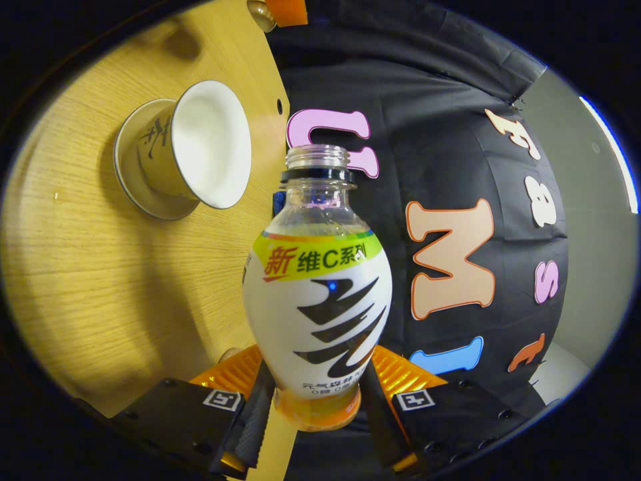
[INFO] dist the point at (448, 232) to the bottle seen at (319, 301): 26.1in.
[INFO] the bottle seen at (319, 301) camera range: 2.4in.
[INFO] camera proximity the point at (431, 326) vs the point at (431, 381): The point at (431, 381).
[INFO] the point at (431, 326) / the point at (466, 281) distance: 7.8in.
